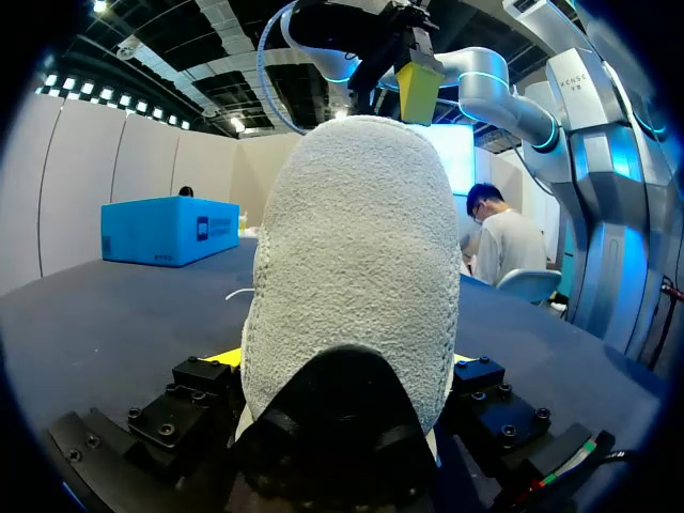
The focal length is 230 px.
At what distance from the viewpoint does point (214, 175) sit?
2.21m

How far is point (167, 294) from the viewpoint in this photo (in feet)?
0.76

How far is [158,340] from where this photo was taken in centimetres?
13.5

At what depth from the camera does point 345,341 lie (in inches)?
2.08

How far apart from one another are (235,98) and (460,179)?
4831 mm

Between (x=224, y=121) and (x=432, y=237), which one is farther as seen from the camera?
(x=224, y=121)

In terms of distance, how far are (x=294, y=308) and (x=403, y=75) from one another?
0.14 m

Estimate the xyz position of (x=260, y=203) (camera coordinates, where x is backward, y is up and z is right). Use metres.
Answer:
(-2.448, 0.674, -0.925)

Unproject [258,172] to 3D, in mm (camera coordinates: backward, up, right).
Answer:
(-2382, 1044, -960)

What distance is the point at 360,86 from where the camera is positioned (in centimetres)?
18.0

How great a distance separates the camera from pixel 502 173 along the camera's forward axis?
2088 mm

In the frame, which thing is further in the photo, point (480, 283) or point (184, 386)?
point (480, 283)

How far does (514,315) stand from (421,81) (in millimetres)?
308

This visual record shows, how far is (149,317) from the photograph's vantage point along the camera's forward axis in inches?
6.46

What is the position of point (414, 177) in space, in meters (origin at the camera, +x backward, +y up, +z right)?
(-0.060, 0.024, 0.021)

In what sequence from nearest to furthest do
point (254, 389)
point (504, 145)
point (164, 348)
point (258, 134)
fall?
point (254, 389) < point (164, 348) < point (504, 145) < point (258, 134)

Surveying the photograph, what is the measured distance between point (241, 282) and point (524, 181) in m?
3.44

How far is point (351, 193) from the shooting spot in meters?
0.06

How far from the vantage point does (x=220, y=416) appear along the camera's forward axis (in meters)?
0.05

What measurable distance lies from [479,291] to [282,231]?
0.42 meters

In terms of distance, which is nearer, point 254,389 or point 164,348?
point 254,389

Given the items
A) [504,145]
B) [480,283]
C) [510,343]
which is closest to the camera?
[510,343]

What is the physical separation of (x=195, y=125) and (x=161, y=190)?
357.1 centimetres
